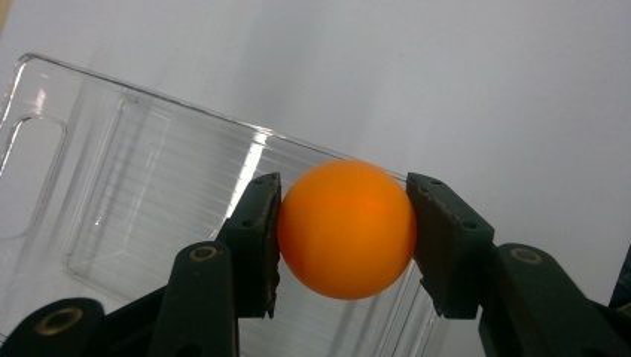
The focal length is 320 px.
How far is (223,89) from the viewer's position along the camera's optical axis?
0.247 meters

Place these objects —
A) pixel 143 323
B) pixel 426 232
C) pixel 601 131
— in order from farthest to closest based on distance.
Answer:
pixel 601 131, pixel 426 232, pixel 143 323

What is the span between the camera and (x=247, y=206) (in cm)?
7.5

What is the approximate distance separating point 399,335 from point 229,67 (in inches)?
9.06

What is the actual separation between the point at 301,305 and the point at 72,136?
0.233 meters

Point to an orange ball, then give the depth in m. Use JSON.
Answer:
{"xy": [347, 229], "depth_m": 0.072}

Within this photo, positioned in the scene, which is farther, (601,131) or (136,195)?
(136,195)

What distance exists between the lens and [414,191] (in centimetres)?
8.6

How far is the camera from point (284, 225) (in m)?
0.079

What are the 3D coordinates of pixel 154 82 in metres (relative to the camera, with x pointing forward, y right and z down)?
(0.257, -0.129, -0.077)

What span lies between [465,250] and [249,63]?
222mm

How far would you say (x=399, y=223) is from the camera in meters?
0.076

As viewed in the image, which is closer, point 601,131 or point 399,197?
point 399,197

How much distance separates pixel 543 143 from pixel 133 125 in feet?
0.984

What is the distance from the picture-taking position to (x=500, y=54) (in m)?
0.217

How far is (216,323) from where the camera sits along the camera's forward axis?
4.5cm

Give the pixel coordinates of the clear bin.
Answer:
(134,186)

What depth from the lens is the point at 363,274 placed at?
7.3cm

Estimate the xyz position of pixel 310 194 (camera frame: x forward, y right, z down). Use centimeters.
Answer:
(7.8, -0.1, 0.4)
